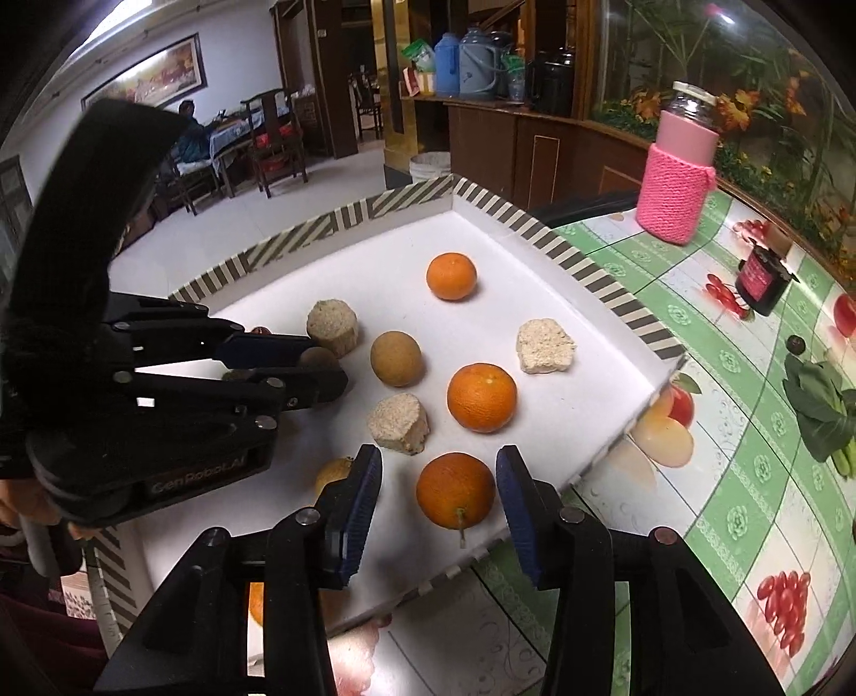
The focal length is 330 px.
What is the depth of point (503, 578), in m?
0.118
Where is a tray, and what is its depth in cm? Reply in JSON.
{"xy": [367, 255], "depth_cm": 23.2}
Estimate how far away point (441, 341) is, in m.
0.187
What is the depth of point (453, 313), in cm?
19.9
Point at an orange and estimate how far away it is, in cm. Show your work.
Pixel: (482, 392)
Opposite edges: (447, 398), (516, 398)
Span in pixels = 516 - 447 = 69 px
True span ≈ 3.1 cm
Distance = focal length × true span / span in pixels = 330 × 3.1 / 69 = 14.8 cm
